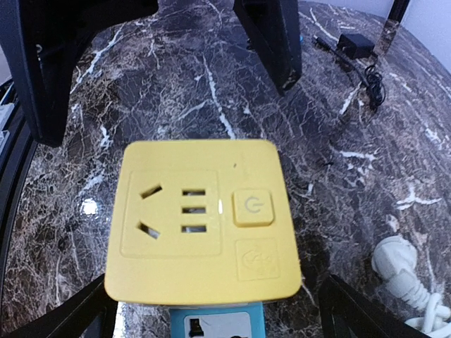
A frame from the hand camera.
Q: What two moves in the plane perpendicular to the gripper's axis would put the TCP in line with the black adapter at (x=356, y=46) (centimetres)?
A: 19.2 cm right, then 12.7 cm up.
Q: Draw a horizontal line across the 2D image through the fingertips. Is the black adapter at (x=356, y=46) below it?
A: No.
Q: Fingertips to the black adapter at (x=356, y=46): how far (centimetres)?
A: 34.7 cm.
